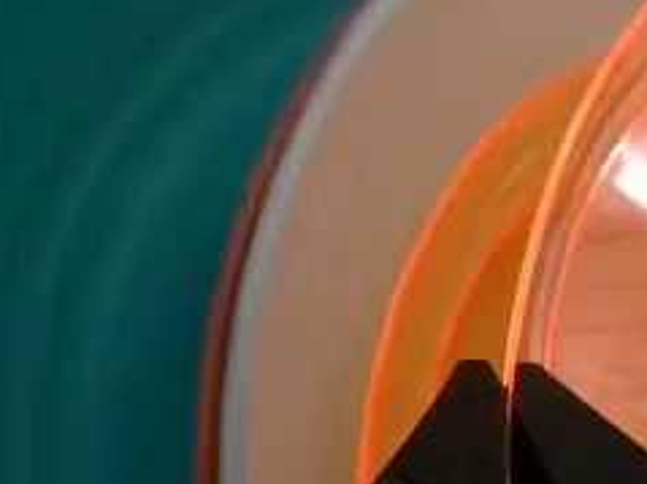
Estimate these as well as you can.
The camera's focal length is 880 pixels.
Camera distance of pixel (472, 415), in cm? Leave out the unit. 8.7
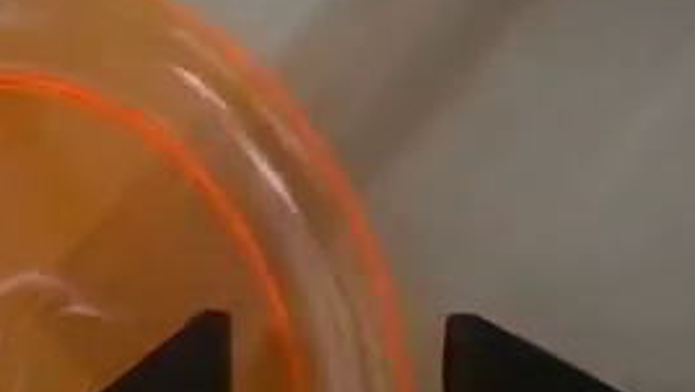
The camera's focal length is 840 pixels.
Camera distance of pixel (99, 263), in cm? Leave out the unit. 12.0
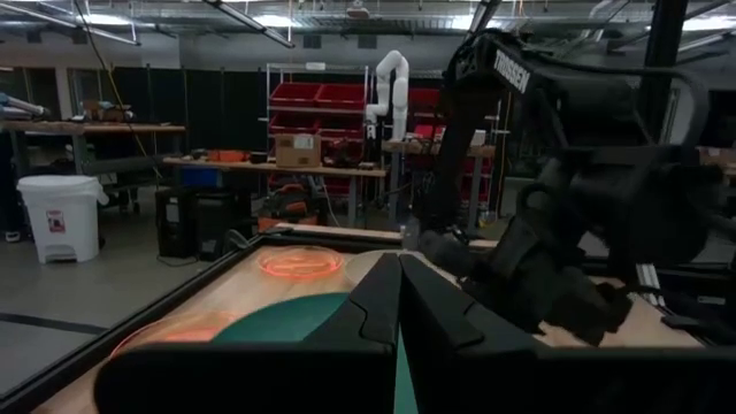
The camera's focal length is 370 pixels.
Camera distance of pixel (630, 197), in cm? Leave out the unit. 22.2
